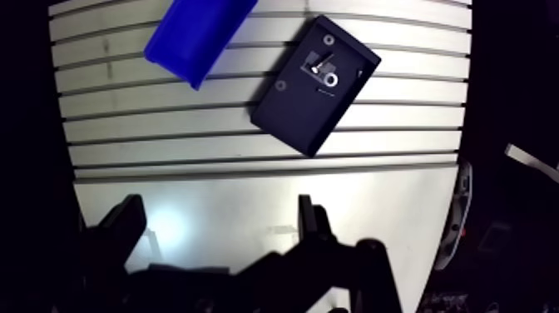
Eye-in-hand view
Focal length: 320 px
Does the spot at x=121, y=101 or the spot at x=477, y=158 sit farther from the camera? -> the spot at x=477, y=158
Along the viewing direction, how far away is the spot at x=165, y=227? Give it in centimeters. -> 60.5 centimeters
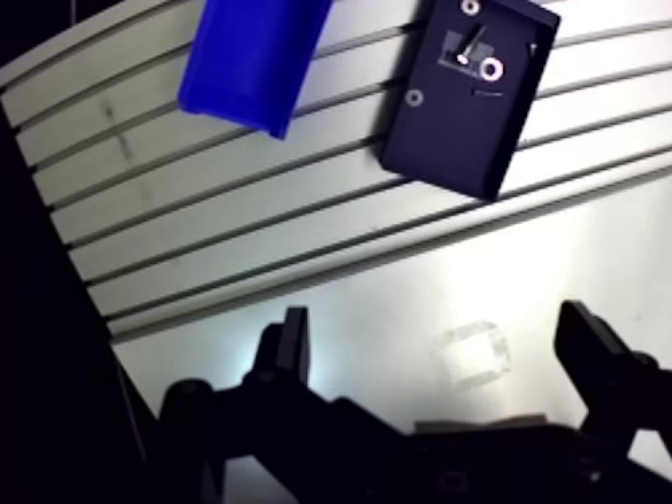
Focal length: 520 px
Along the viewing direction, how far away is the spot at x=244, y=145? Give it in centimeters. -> 51.0 centimeters
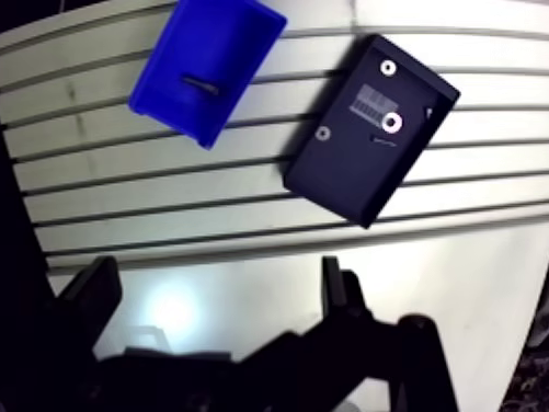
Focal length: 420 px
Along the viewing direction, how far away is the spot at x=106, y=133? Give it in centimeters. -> 48.9 centimeters
